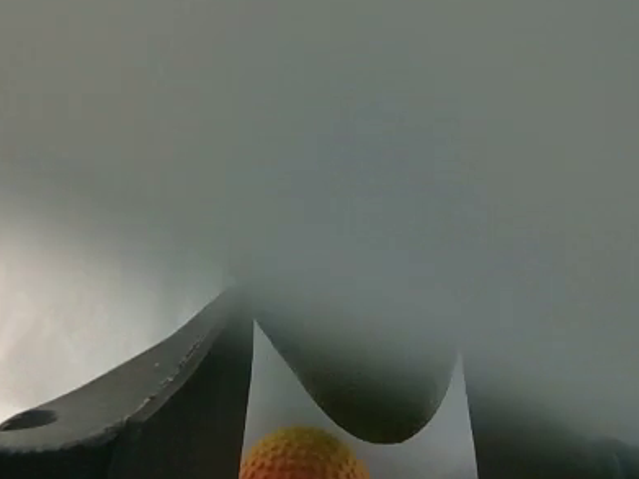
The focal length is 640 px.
From where this photo was taken, how far away is pixel column 90, row 264 (cm)? -> 16.4 cm.
What depth would a depth sensor at the camera report for pixel column 393, row 172 (cm)? -> 17.6 cm.
How far would I have to move to get from pixel column 393, row 172 to pixel column 446, row 4 in a straight line (cm)? -> 5.1 cm.
Checking: how far is pixel column 51, row 195 from pixel column 90, row 264 (cm)? -> 1.9 cm.
Between pixel column 376, row 272 and pixel column 443, row 471, what's the distance (cm)? -> 6.0 cm.
Camera-to-pixel column 443, row 471 range (cm)? -> 17.9 cm.
